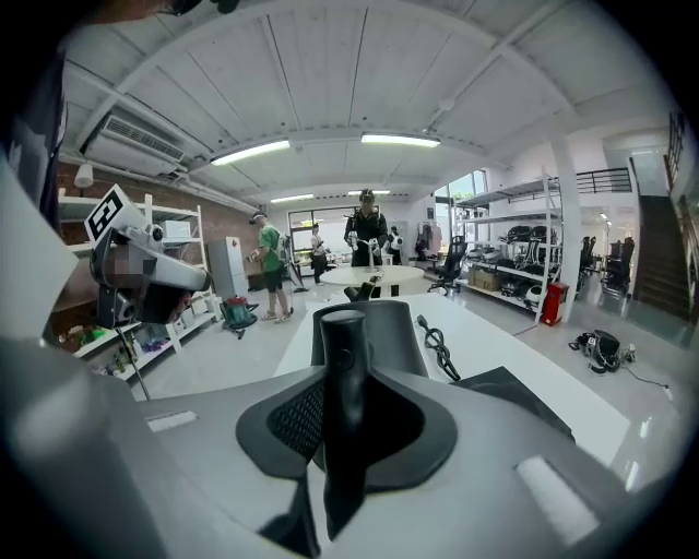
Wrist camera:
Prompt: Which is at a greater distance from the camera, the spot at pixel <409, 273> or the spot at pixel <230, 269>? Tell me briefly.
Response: The spot at pixel <230, 269>.

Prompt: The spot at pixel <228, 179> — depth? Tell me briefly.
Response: Approximately 2.8 m.

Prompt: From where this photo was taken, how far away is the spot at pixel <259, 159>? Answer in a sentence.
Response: The spot at pixel <259, 159> sits about 2.4 m away.

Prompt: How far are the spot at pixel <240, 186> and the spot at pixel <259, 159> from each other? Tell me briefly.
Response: Best guess: 1.3 m.

